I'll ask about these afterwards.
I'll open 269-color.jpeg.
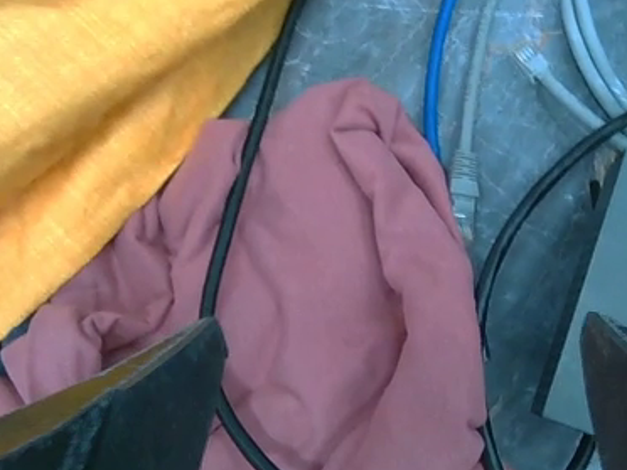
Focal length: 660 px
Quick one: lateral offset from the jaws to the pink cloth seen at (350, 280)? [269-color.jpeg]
0.9 inches to the left
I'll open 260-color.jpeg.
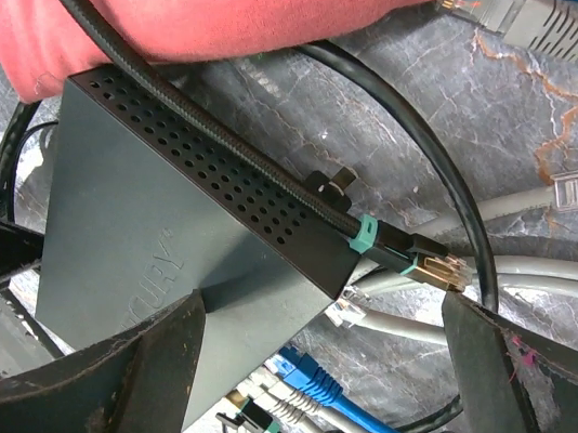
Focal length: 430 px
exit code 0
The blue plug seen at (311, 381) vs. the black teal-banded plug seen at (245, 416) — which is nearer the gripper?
the blue plug
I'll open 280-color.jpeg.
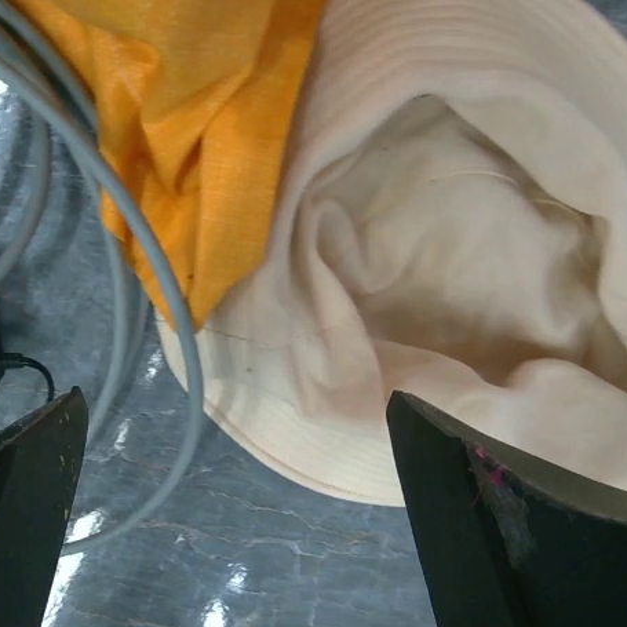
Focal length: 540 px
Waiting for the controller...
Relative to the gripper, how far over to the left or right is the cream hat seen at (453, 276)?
3.8 inches to the right
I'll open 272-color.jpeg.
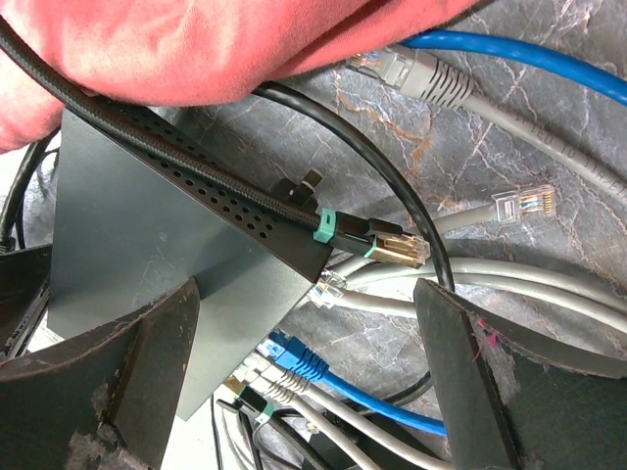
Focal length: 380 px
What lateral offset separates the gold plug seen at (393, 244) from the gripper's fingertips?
1.2 inches to the right
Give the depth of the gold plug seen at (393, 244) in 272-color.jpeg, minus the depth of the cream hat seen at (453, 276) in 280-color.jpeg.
-4.1 inches
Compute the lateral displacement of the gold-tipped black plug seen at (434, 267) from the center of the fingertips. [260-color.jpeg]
1.5 inches to the right
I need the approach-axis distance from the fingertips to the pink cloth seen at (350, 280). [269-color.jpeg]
3.3 inches
